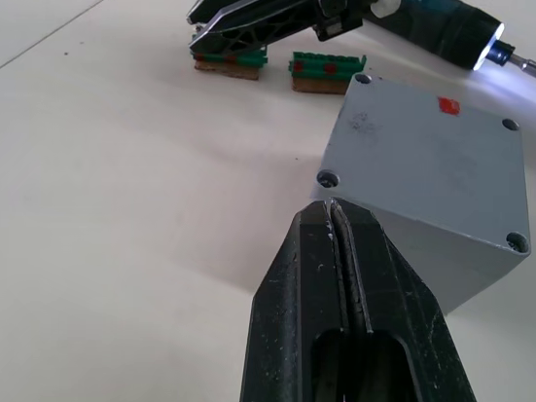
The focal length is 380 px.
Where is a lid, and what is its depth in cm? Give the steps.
Location: (430, 156)
Edges: (333, 129), (526, 189)
Apparent size = √((526 − 333)² + (189 − 129)²) = 202 px
Physical size ≈ 7.4 cm
Distance = focal length × physical size ÷ apparent size = 380 × 7.4 ÷ 202 = 13.9 cm
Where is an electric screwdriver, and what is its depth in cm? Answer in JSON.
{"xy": [457, 36], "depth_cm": 27.4}
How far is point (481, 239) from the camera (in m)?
0.123
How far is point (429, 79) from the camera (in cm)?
27.5
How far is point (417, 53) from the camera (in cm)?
29.5
